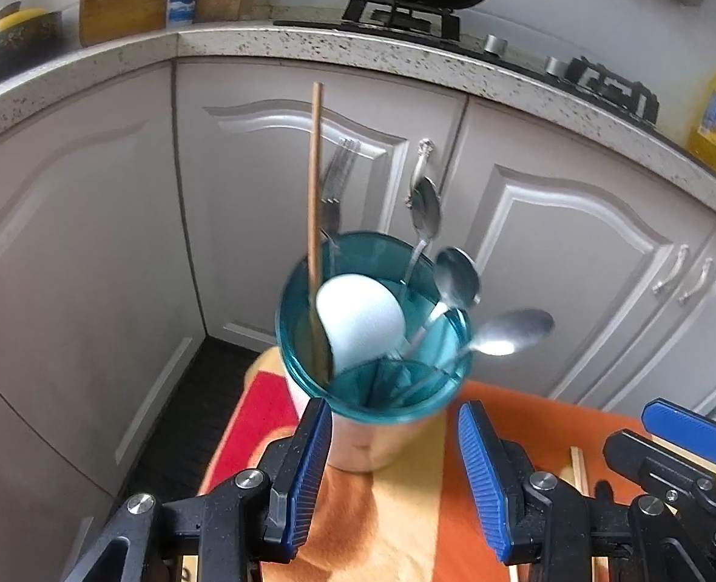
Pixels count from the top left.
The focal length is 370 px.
How far away does pixel (x=351, y=496) sit from the point where this was shot? Give it in millimeters. Tell me briefly. About 253 mm.
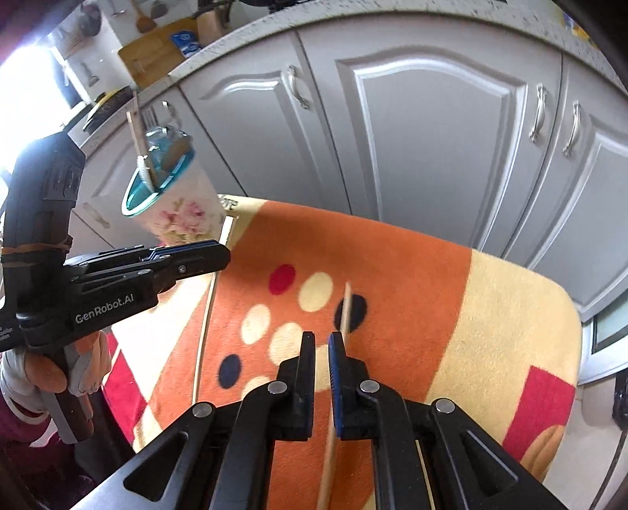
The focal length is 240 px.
How far away does pixel (x=143, y=255) sit from the point where this was shot? Give it in millimeters. Tell me briefly. About 147 mm.
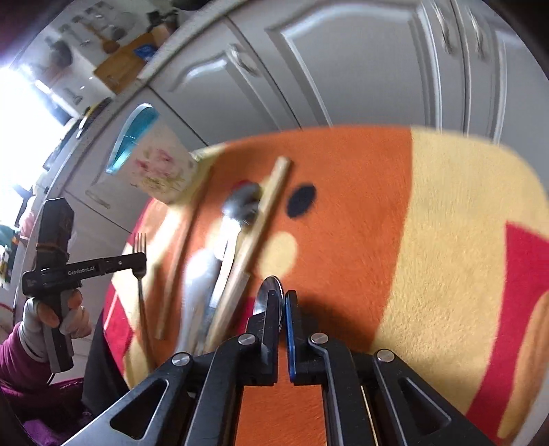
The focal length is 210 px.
How far away does pixel (x=102, y=185) sit from the point where this was shot? Give it in millimeters. Tell me briefly. About 496 mm.
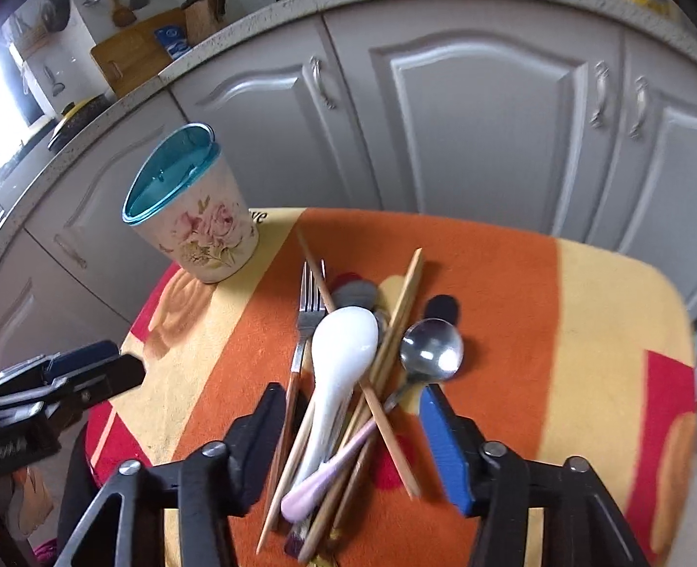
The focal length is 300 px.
How far away does pixel (x=224, y=201) sit from the point where this was shot? Give it in millimeters. Tell me briefly. About 255 mm.
